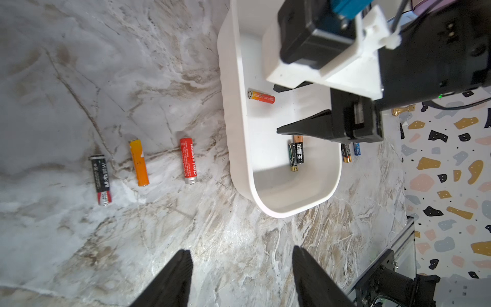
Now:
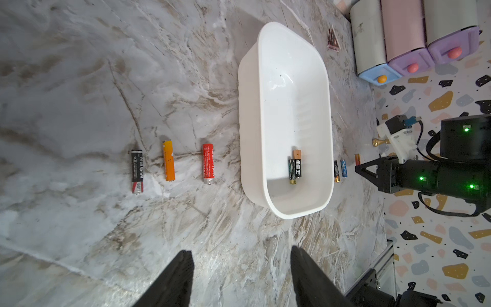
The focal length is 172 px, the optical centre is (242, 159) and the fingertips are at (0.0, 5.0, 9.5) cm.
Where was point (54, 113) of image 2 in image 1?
out of view
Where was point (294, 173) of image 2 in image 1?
[295, 159]
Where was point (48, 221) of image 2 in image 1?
[3, 246]
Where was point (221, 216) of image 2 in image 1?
[211, 216]
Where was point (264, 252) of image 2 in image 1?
[264, 247]
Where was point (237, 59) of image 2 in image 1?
[216, 28]
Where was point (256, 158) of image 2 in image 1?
[242, 151]
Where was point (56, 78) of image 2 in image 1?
out of view
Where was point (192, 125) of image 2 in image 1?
[165, 117]
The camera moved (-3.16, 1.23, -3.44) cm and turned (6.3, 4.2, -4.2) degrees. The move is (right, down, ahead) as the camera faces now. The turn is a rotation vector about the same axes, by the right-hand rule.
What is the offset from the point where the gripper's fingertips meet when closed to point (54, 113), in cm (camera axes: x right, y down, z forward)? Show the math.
In image 1: out of view, so can't triangulate
Depth by eye: about 15.0 cm
Right of the camera: about -16.4 cm
Down from the camera: about -3.8 cm
Offset = (right, down, depth) - fingertips = (-16.4, -3.8, 15.0) - (0.0, 5.0, 9.5) = (-16.4, -8.8, 5.5) cm
If I closed now, would that point be between the fingertips? no
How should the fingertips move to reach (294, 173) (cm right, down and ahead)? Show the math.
In image 1: (295, 159)
Lens distortion: small
Without the rotation = (295, 159) rotated by (-6.3, -4.2, 4.2) degrees = (281, 181)
Shift in x = 281 - 294 = -13 px
Pixels from centre = 281 - 242 = 39 px
Depth = (focal length * move right - pixels from centre * move ahead) / shift = (172 * (-3.16) - 39 * (-3.44)) / (-13) = (-543.52 - (-134.16)) / (-13) = -409.36 / (-13) = 31.5 cm
Right of the camera: about 9.5 cm
Down from the camera: about 2.3 cm
Offset = (right, down, depth) - fingertips = (9.5, 2.3, 31.5) - (0.0, 5.0, 9.5) = (9.5, -2.7, 22.0) cm
If I closed now, would that point be between the fingertips? no
